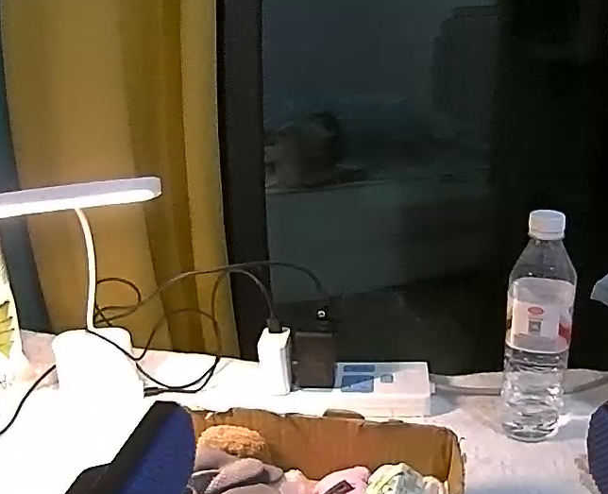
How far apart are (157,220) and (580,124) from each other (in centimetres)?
78.8

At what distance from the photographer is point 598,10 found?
0.951 metres

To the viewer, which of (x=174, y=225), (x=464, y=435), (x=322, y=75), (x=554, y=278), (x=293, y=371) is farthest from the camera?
(x=322, y=75)

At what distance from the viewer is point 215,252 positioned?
2.646 feet

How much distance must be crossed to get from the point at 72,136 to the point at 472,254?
29.13 inches

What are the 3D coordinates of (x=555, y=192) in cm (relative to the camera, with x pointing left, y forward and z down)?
(-48.0, 104.0, -10.7)

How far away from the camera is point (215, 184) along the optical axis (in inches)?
30.62

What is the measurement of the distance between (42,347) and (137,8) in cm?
45.8

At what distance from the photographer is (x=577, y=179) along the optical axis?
3.410 feet

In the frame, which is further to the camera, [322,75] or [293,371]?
[322,75]

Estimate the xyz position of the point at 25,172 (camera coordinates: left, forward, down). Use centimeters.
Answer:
(37.4, 71.1, -9.7)

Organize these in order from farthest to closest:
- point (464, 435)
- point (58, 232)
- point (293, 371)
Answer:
1. point (58, 232)
2. point (293, 371)
3. point (464, 435)

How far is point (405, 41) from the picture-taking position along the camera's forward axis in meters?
0.945

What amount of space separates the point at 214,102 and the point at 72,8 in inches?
8.86

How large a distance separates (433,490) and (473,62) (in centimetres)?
80.0

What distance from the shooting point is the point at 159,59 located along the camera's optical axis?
738 millimetres

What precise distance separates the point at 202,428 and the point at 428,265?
0.665 m

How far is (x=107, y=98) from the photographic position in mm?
686

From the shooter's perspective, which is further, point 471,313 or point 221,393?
point 471,313

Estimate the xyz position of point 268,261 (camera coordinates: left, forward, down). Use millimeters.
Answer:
(62, 1010, 24)

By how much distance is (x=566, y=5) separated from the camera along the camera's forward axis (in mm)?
946

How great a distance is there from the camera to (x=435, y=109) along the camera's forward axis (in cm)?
98.4
